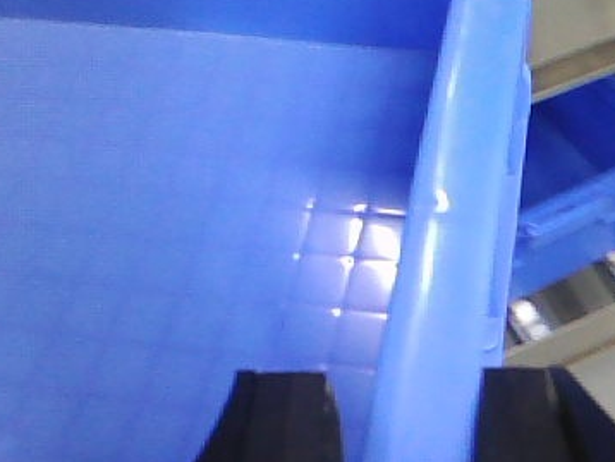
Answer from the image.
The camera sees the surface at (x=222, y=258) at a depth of 13.2 inches.
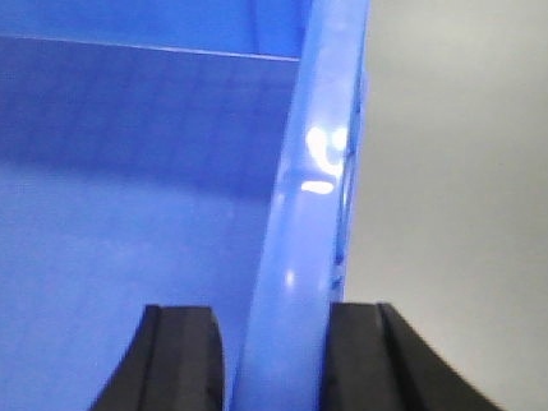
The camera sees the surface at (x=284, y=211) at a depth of 5.3 inches.
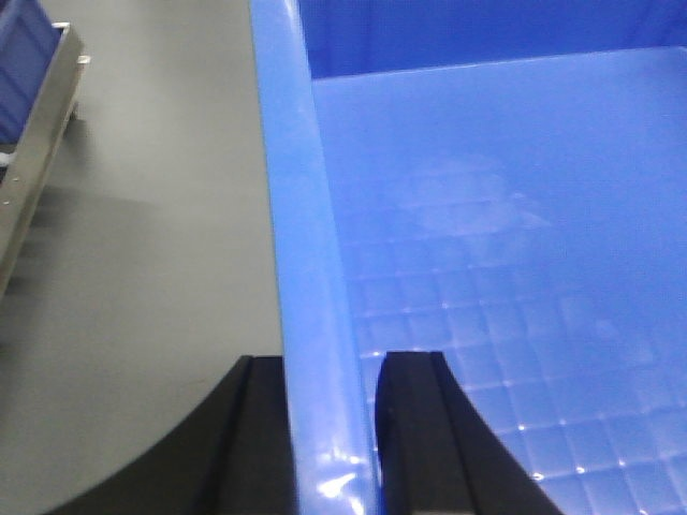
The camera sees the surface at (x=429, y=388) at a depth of 3.7 inches.
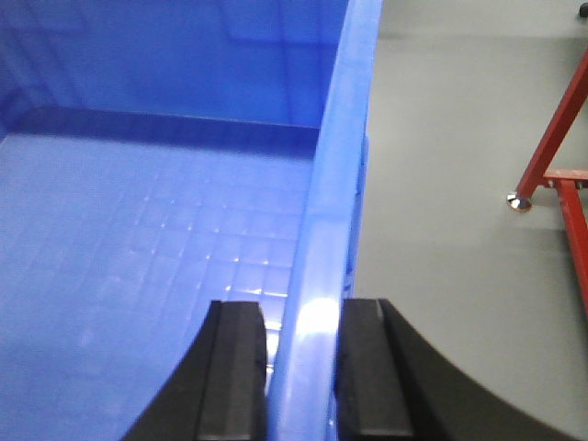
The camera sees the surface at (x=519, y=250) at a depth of 42.9 inches.
